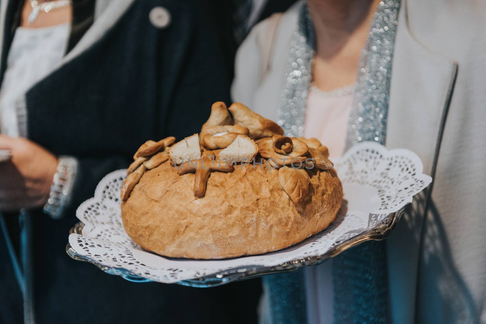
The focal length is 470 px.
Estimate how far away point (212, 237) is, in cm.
46.0
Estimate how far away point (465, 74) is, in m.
0.566
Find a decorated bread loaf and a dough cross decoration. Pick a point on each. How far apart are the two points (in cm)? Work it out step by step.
Decorated bread loaf: pixel (229, 189), depth ≈ 47.0 cm
Dough cross decoration: pixel (203, 170), depth ≈ 47.3 cm
Difference across the image ≈ 3.2 cm
Depth difference = 47.3 - 47.0 = 0.3 cm
Distance = √(difference across the image² + depth difference²) = √(3.2² + 0.3²) = 3.2 cm
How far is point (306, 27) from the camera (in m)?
0.759
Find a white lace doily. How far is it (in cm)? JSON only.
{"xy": [356, 217], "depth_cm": 52.6}
